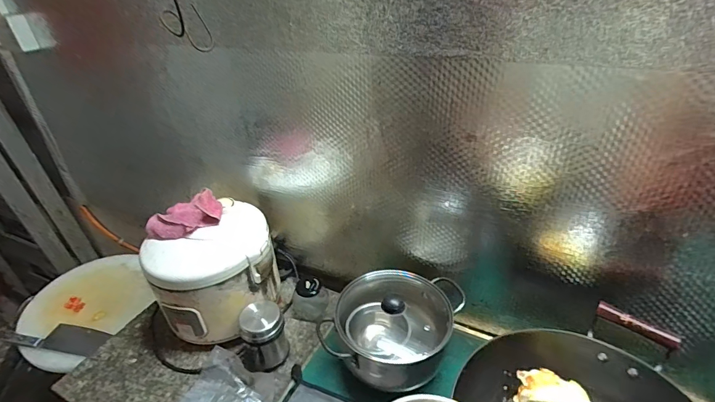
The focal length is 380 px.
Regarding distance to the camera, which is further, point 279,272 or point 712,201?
point 279,272

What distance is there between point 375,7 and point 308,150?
0.315m

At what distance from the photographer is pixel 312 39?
2.217 feet

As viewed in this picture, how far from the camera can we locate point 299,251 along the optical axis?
1006 millimetres

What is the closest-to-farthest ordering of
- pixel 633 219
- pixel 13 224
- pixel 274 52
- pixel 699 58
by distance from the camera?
pixel 699 58
pixel 633 219
pixel 274 52
pixel 13 224

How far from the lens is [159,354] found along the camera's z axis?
84.2cm

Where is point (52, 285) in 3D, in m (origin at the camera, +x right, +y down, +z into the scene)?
(-0.865, 0.239, 1.075)

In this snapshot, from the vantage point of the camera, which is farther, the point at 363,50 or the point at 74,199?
the point at 74,199

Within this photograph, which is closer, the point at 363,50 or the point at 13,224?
the point at 363,50

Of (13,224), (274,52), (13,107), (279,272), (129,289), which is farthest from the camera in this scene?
(13,224)

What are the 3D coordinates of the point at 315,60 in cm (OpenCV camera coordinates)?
(-7.6, -25.6, 69.2)

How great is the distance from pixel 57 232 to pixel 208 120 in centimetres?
106.4

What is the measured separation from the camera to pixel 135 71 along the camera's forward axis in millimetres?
954

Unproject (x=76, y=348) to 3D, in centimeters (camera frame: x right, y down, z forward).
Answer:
(-75.4, 39.6, 101.5)

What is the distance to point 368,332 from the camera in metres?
0.798

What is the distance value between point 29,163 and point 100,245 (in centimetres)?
38.1

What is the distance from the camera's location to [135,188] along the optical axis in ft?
4.389

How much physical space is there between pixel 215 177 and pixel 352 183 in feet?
1.455

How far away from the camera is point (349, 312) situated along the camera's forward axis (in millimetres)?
790

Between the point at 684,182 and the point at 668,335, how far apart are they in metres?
0.229

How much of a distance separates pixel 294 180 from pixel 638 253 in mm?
665

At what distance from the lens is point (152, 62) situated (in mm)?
894

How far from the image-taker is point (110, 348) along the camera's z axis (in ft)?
2.850
